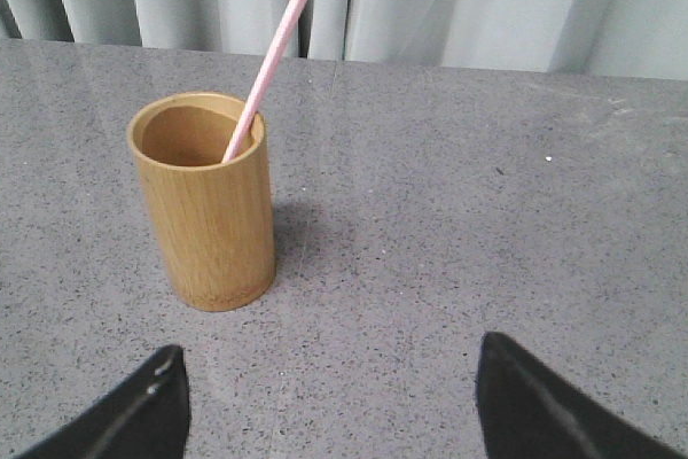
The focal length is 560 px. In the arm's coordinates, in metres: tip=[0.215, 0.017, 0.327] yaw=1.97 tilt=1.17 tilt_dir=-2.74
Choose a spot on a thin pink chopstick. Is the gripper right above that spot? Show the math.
Thin pink chopstick: pixel (280, 41)
Going straight down, the gripper lands: below the picture
Gap right in the picture ≈ -0.030 m
Gap up in the picture ≈ 0.245 m
Picture right, in the arm's axes = (cos(yaw), sin(yaw)) = (cos(1.97), sin(1.97)) = (-0.389, 0.921)
Picture up, in the arm's axes = (-sin(yaw), cos(yaw)) = (-0.921, -0.389)
Move = gap right * picture right + gap up * picture up = -0.030 * (-0.389, 0.921) + 0.245 * (-0.921, -0.389) = (-0.214, -0.123) m
Target = tip + move = (0.215, 0.017) + (-0.214, -0.123) = (0.001, -0.106) m
Distance to move = sqrt((-0.214)^2 + (-0.123)^2) = 0.247 m
Lined up (within 0.02 m)? 0.247 >= 0.02, so no
